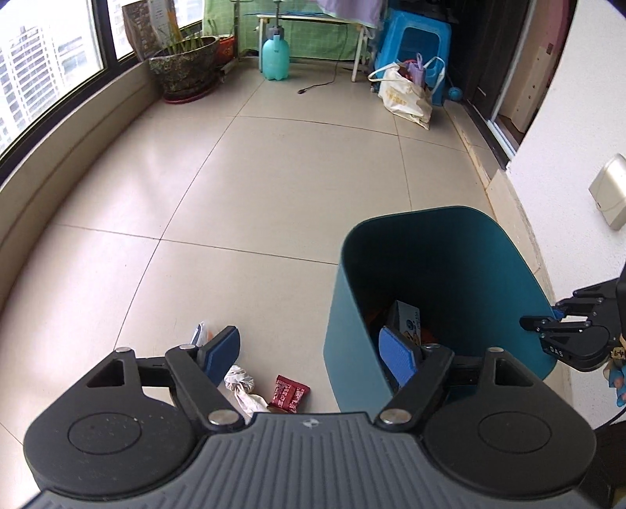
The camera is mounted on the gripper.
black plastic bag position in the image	No black plastic bag in view.
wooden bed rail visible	N.
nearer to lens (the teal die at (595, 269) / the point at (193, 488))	Can't see any teal die.
